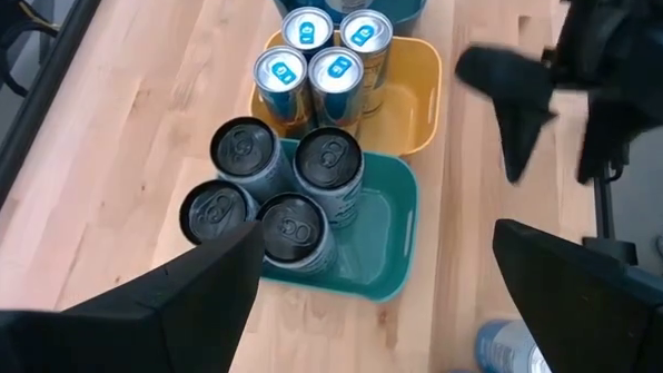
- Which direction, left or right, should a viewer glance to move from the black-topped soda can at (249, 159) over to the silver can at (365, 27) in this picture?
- Right
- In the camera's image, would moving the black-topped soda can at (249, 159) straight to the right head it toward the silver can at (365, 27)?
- Yes
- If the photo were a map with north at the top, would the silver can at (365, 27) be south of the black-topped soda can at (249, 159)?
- No
